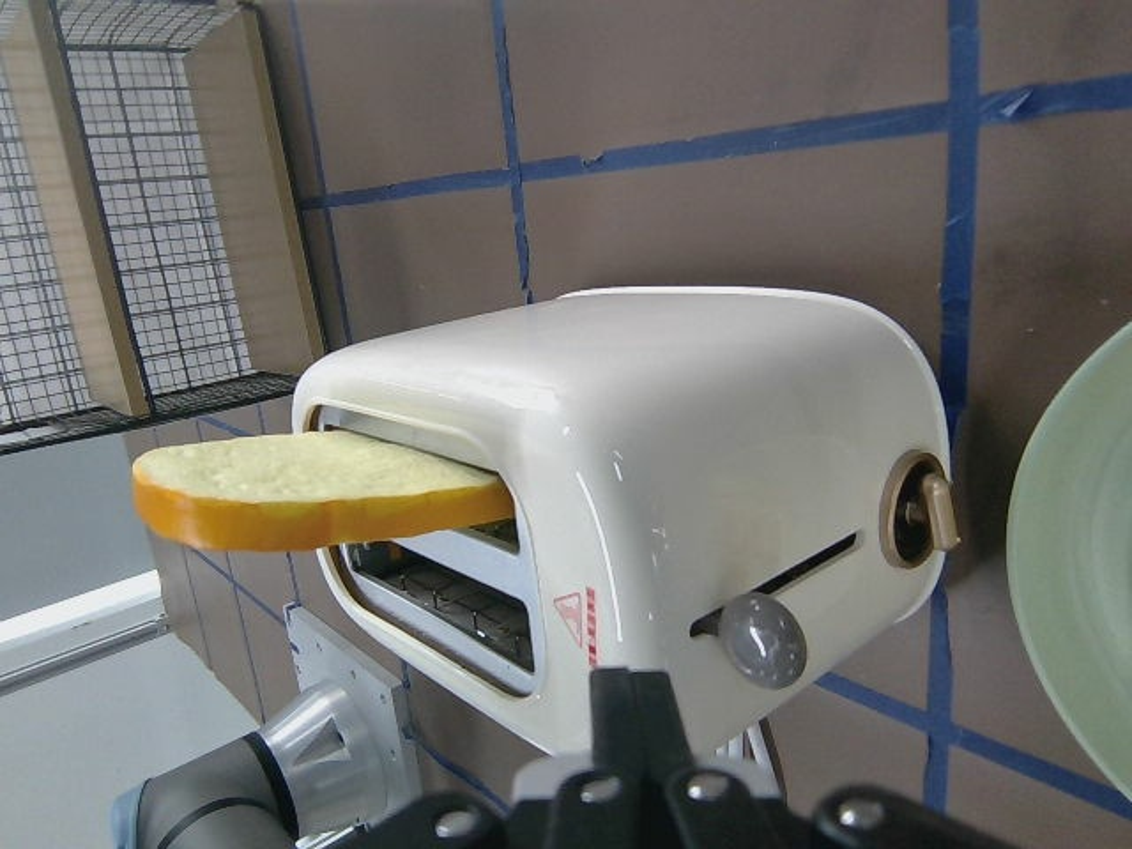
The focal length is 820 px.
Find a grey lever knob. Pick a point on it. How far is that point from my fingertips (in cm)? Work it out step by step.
Where the fingertips would meet: at (631, 726), depth ~ 16.0 cm
Grey lever knob: at (761, 635), depth ~ 20.0 cm
Ahead = object depth - fingertip depth = 20.0 - 16.0 = 4.0 cm
Right of the fingertips ~ 3.4 cm
Down from the fingertips ~ -0.7 cm
Distance = sqrt(ahead**2 + right**2 + down**2) = sqrt(4.0**2 + 3.4**2 + (-0.7)**2) = 5.3 cm
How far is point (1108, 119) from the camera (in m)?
0.24
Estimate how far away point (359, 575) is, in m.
0.35
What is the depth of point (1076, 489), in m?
0.26
